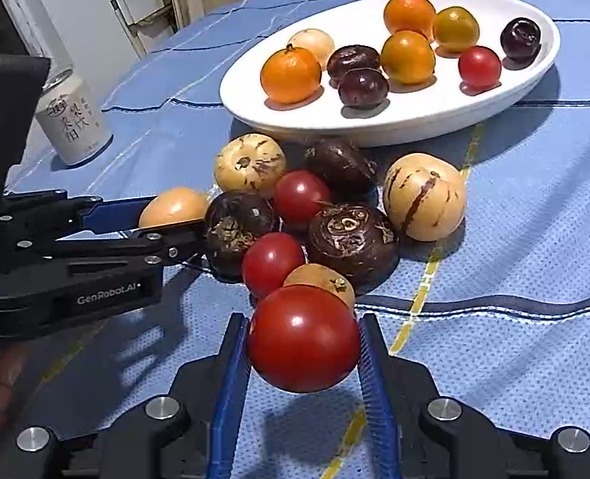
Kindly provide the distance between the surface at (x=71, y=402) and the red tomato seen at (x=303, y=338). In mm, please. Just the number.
152

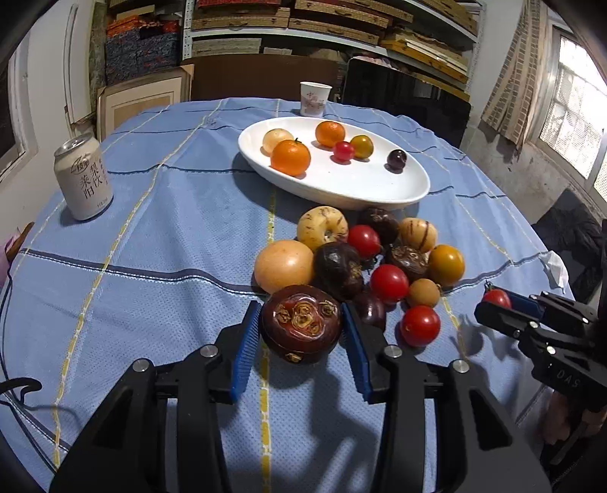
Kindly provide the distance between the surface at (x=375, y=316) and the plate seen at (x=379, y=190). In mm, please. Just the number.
185

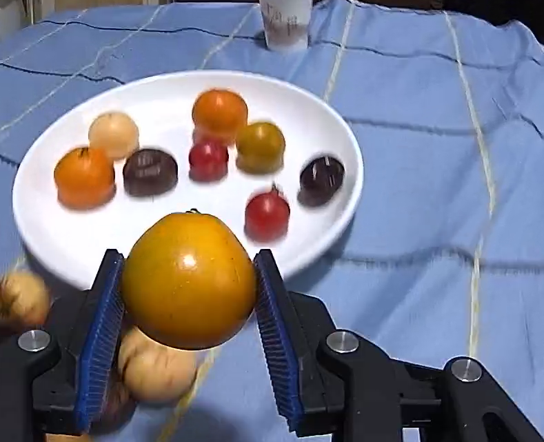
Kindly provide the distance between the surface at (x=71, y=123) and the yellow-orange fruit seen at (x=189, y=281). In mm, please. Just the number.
293

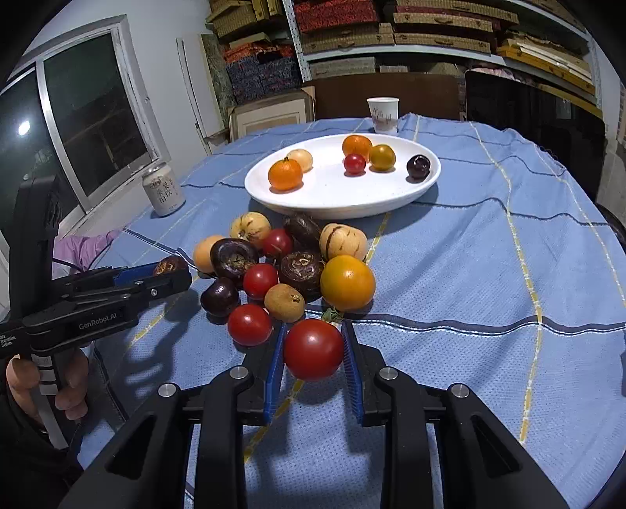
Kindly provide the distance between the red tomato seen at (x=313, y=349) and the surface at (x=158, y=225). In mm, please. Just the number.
389

